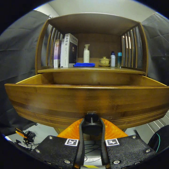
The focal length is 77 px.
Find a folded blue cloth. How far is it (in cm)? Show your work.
Pixel: (84, 64)
Edge pixels: (74, 64), (95, 64)
Span in pixels = 95 − 74 = 21 px
True span ≈ 13.9 cm
Distance = focal length × true span / span in pixels = 77 × 13.9 / 21 = 51.0 cm
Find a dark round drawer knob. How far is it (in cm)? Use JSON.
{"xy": [91, 118], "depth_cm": 13.8}
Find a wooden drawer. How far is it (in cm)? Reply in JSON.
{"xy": [91, 101], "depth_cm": 14.2}
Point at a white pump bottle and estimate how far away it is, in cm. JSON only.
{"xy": [86, 53], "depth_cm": 49.6}
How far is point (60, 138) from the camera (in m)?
0.068
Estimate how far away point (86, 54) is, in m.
0.499
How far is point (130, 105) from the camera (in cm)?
14.6
